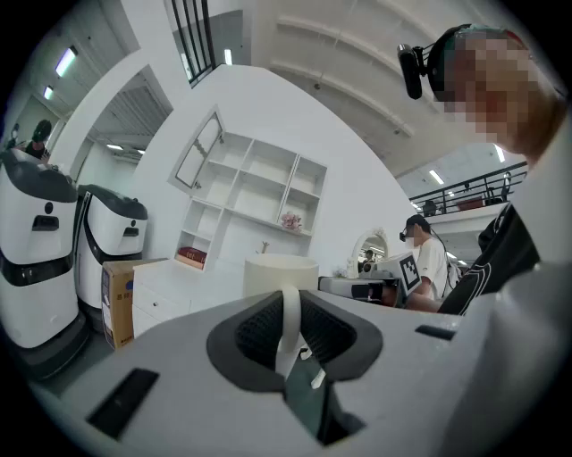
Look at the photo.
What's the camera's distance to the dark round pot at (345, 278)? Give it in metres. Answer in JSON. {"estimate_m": null}
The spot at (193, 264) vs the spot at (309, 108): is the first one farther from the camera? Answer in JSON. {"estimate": false}
